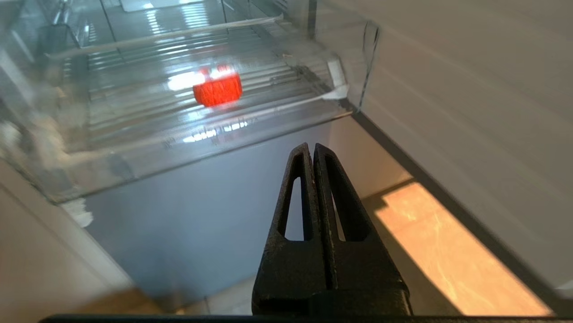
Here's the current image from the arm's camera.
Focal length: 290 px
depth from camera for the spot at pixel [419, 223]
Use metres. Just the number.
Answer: 1.332
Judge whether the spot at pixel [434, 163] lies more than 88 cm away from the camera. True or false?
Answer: false
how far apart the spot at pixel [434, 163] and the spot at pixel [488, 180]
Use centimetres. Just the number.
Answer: 7.2
